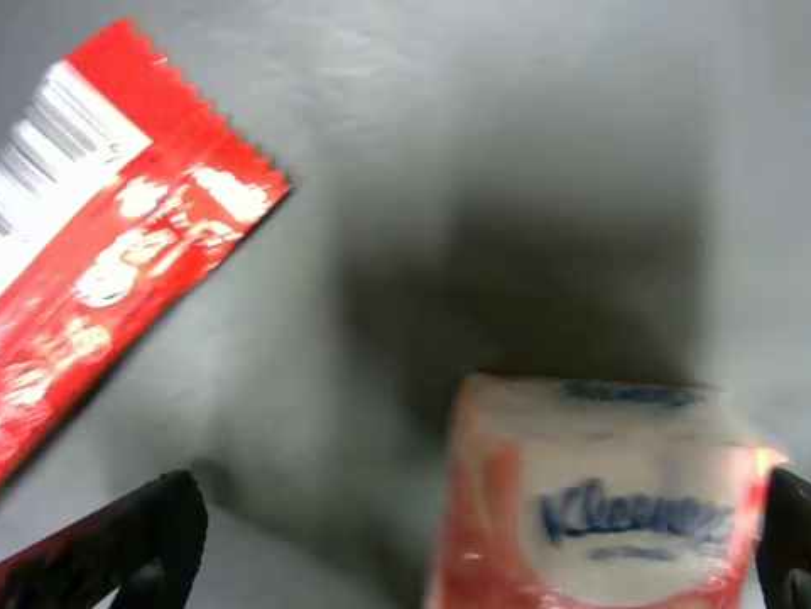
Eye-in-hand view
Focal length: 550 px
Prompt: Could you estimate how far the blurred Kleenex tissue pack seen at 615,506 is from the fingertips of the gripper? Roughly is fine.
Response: Approximately 29 millimetres.

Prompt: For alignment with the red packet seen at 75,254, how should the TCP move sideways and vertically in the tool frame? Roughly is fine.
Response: 62 millimetres left; 42 millimetres up.

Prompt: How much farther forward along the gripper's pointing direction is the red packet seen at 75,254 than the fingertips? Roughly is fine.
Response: Approximately 8 millimetres.

